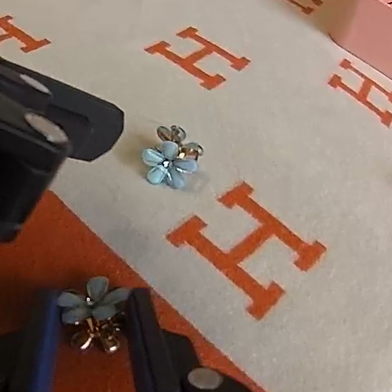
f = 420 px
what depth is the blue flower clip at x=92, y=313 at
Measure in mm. 118 millimetres
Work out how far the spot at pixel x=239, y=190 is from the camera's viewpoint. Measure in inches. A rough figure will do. 7 inches
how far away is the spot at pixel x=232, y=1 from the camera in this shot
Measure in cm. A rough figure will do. 28 centimetres
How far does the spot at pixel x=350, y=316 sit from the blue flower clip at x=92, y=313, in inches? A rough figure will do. 4 inches
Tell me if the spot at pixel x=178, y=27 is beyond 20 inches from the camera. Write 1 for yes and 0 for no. 0
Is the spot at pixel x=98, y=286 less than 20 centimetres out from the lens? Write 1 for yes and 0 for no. 1
